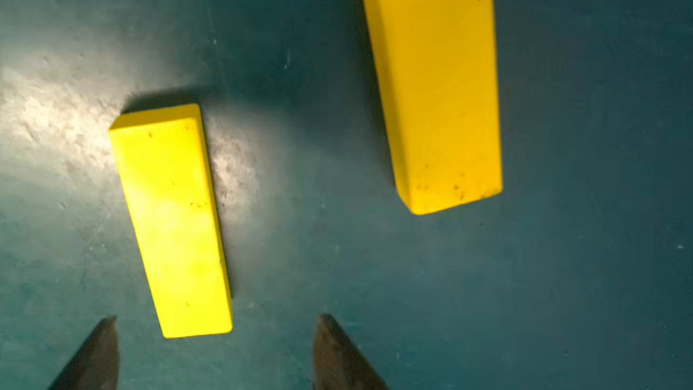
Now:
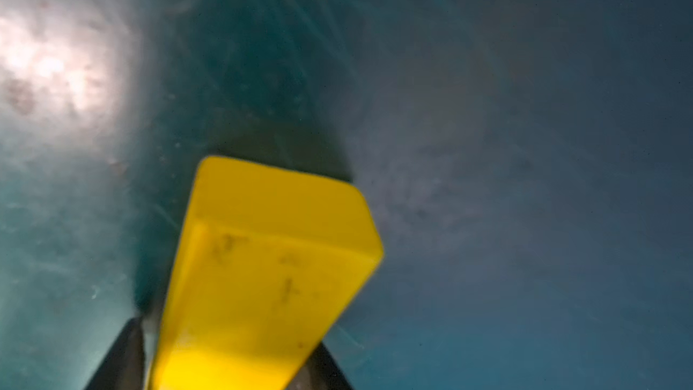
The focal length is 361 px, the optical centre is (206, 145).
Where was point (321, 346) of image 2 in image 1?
on the gripper
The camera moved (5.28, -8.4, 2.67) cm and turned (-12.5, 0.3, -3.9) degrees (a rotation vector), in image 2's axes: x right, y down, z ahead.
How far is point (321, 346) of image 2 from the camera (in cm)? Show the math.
In image 1: it moves with the camera, so can't triangulate
Depth by eye: about 8.3 cm
